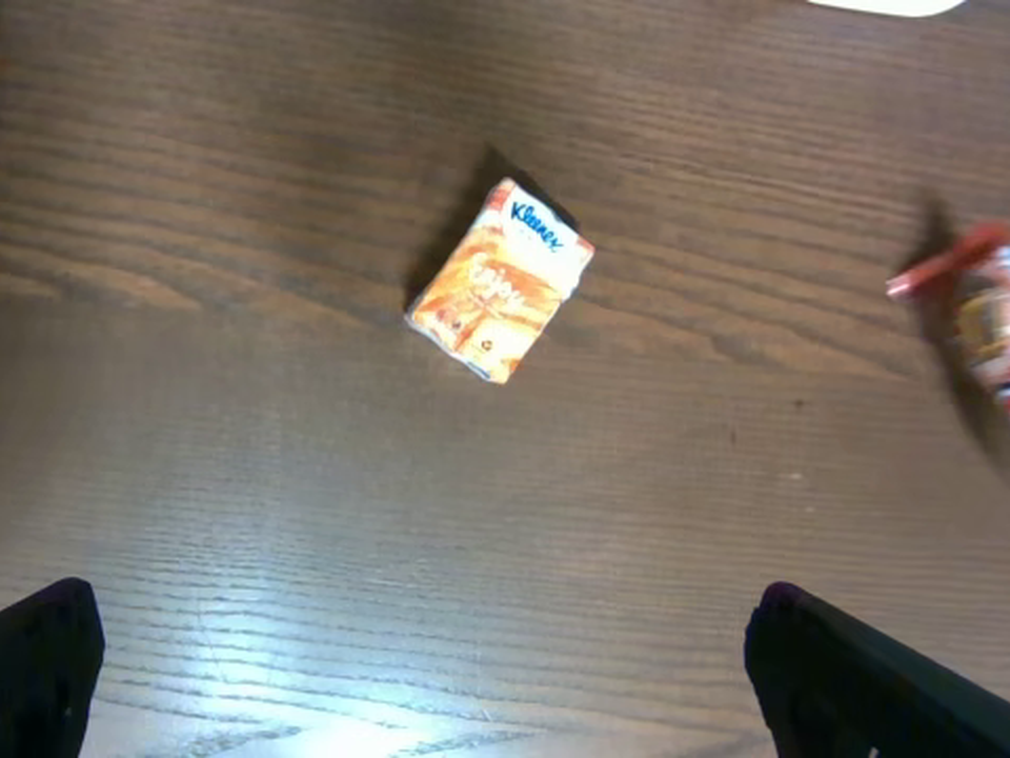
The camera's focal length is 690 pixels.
1. How far should the jaws open to grab the orange packet at 501,287?
5.0 centimeters
2. Before I go further, how long is the orange packet at 501,287?
7.4 centimeters
